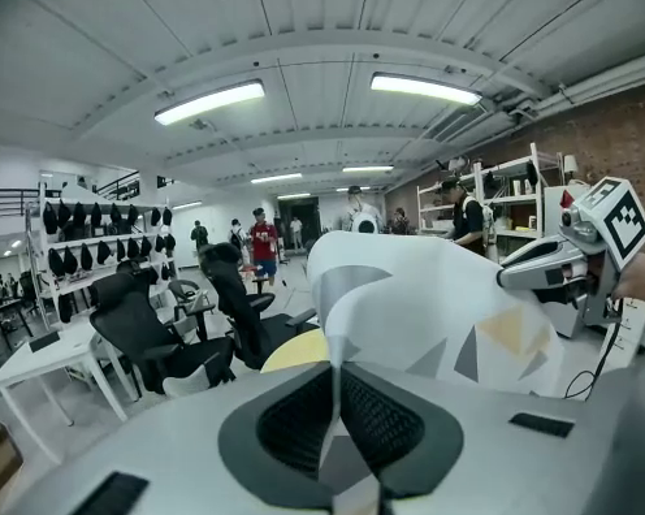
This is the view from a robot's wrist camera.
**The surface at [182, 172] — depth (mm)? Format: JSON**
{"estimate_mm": 3650}

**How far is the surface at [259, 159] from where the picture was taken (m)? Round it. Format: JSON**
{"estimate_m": 4.16}

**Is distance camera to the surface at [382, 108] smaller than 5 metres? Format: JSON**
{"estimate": true}

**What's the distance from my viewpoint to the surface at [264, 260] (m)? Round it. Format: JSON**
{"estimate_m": 3.57}

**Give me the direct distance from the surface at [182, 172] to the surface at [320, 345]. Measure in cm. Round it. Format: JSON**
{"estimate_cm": 473}

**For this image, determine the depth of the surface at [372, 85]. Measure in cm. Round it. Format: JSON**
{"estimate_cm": 146}

